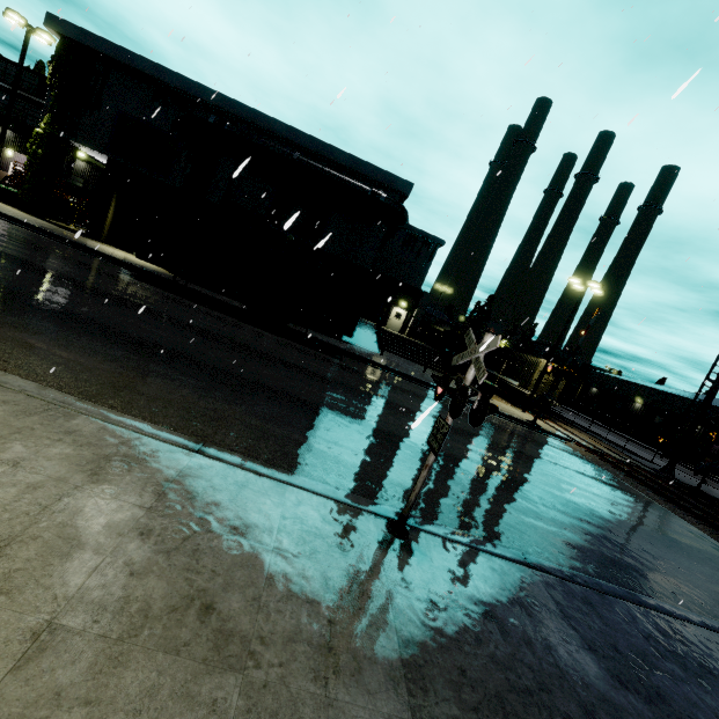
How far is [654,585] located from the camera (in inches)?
289

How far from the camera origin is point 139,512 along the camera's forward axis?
3.44 m

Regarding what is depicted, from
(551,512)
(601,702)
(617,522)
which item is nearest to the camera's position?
(601,702)

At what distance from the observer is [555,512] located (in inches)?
361

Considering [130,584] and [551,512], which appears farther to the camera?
[551,512]

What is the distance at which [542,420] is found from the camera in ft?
85.1

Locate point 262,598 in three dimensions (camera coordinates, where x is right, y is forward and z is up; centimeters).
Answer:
(-81, 309, -200)

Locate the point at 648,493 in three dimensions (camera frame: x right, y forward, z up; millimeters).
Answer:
(12868, 16592, -5989)

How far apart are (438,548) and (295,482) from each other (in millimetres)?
2089

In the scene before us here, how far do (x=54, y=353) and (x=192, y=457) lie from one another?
3.97m

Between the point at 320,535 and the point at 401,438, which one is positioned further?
the point at 401,438

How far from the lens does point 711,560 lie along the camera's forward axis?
10592mm

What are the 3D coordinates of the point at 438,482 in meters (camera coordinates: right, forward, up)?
(1.69, 7.95, -2.64)

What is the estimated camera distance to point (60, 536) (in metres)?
2.88

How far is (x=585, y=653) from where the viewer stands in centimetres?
409

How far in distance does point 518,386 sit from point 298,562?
2950 centimetres

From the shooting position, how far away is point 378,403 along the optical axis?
41.5 ft

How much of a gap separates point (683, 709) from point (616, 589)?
204 centimetres

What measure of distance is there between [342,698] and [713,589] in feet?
34.1

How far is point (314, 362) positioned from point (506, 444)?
8.34 m

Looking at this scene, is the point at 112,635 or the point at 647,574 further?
the point at 647,574

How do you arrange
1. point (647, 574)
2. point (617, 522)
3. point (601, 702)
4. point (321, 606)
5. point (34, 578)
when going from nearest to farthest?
1. point (34, 578)
2. point (321, 606)
3. point (601, 702)
4. point (647, 574)
5. point (617, 522)

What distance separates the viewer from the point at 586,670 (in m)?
3.83
